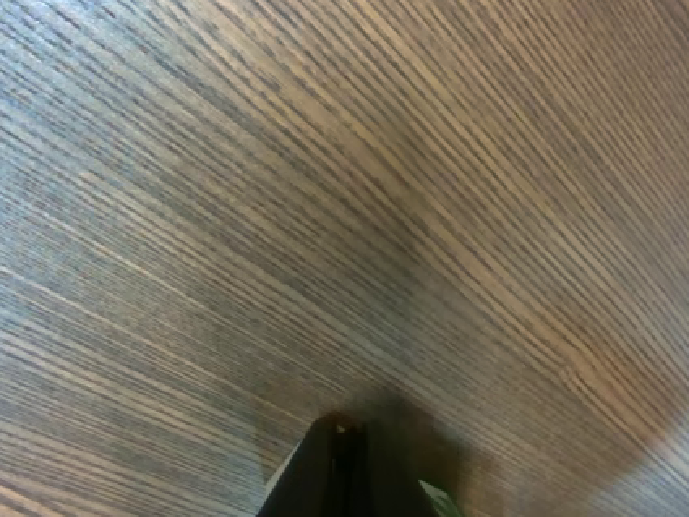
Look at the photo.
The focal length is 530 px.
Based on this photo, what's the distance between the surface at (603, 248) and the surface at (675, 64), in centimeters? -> about 6.0 cm
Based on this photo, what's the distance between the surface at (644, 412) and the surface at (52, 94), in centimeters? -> about 22.2 cm
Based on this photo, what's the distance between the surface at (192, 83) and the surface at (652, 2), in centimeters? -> about 13.1 cm
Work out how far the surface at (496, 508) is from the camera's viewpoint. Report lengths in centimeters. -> about 19.5 cm
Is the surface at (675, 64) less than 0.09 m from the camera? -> nope
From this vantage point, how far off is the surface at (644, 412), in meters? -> about 0.201 m
